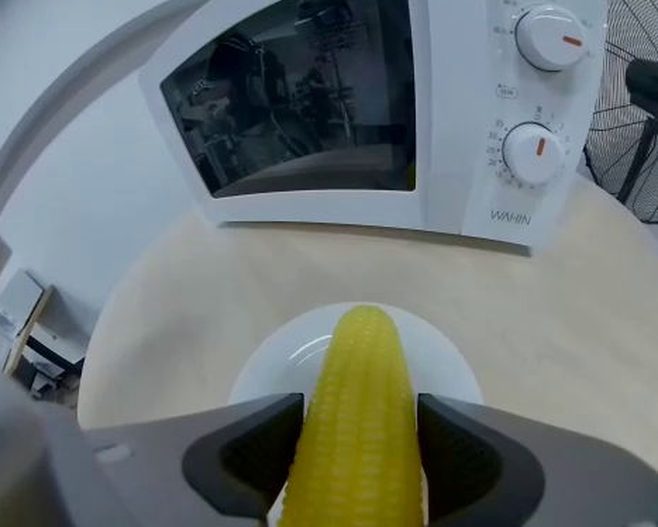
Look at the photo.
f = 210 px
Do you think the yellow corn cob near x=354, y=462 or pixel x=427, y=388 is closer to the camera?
the yellow corn cob near x=354, y=462

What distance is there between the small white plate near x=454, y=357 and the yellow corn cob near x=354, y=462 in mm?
94mm

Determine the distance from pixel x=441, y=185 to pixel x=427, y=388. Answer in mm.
147mm

